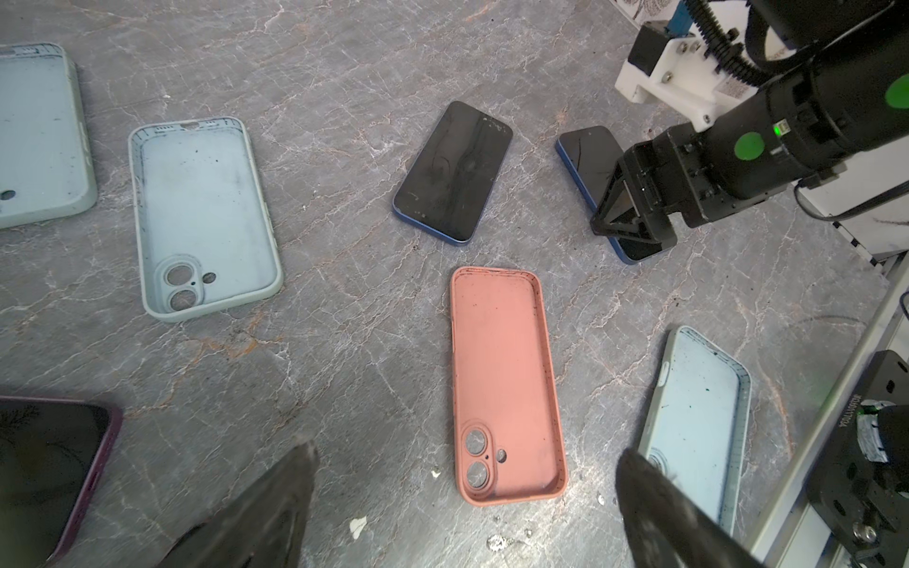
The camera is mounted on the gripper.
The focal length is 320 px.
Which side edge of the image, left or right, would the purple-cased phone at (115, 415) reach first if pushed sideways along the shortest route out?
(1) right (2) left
2
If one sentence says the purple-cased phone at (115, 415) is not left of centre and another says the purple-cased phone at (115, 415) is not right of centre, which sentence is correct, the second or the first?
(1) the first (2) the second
2
